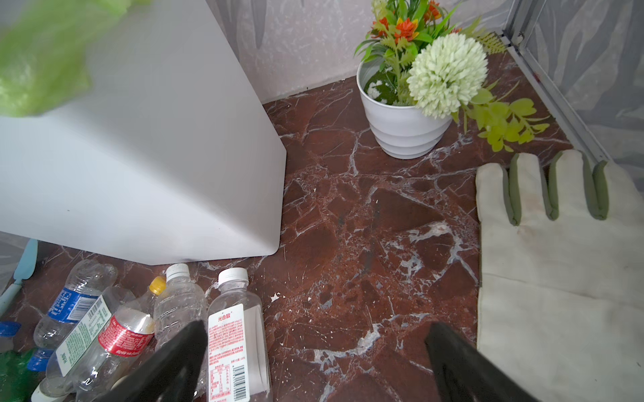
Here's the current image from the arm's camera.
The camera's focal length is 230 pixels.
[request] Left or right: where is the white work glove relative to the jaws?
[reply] Right.
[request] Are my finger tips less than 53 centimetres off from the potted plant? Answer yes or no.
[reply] Yes.
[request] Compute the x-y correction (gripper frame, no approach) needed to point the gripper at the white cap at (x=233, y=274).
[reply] 11 centimetres to the left; 13 centimetres down.
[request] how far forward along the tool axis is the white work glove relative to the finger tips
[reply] 10 centimetres.
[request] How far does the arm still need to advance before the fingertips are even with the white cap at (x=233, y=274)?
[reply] 18 centimetres.
